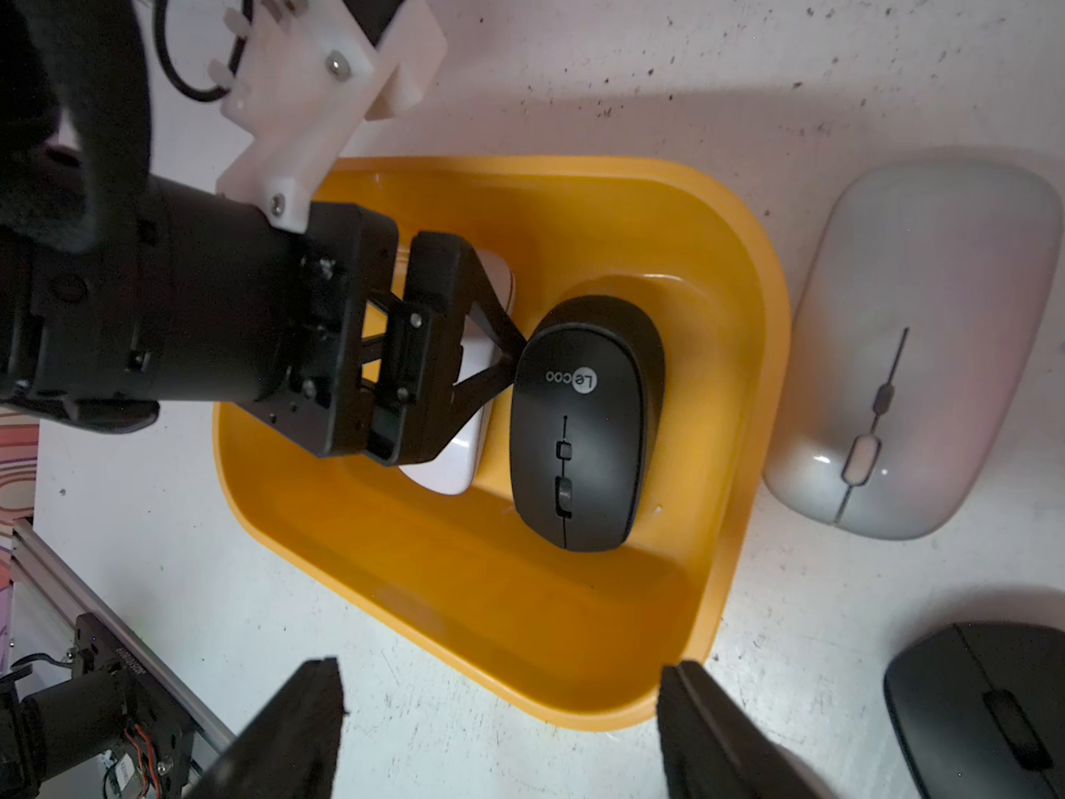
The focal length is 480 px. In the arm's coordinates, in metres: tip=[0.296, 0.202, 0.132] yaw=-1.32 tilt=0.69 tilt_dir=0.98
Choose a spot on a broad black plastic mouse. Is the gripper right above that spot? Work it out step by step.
Broad black plastic mouse: at (1043, 757)
Spot straight below the gripper: (653, 556)
Offset right in the image ~ 0.109 m
Offset up in the image ~ -0.033 m
Image right, in the arm's axes = (cos(yaw), sin(yaw)) = (cos(-1.32), sin(-1.32)) = (0.248, -0.969)
Image up, in the arm's axes = (-sin(yaw), cos(yaw)) = (0.969, 0.248)
Move = offset right * image right + offset up * image up = 0.109 * (0.248, -0.969) + (-0.033) * (0.969, 0.248) = (-0.005, -0.114) m
Goal = tip + move = (0.296, 0.202) + (-0.005, -0.114) = (0.291, 0.088) m
Distance to move = sqrt((-0.005)**2 + (-0.114)**2) = 0.114 m
Lined up (within 0.02 m)? 0.114 >= 0.02, so no
